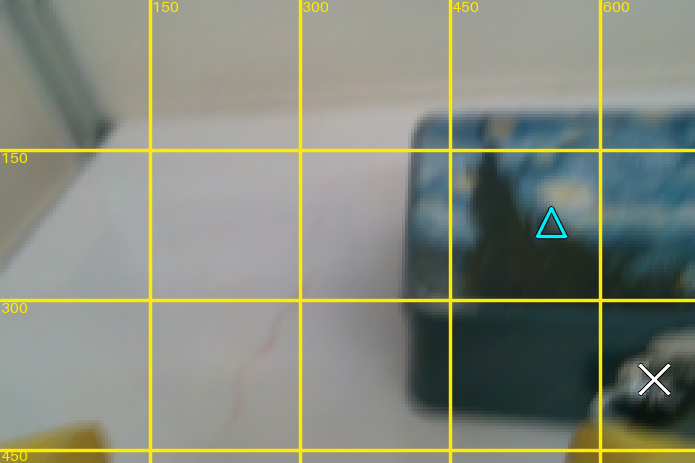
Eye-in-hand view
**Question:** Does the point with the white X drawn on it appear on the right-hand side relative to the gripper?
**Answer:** yes

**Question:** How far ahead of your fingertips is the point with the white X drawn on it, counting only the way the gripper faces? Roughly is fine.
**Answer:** 5 centimeters

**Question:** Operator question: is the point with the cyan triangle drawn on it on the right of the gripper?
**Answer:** yes

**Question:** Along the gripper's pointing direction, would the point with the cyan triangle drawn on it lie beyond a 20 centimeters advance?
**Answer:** no

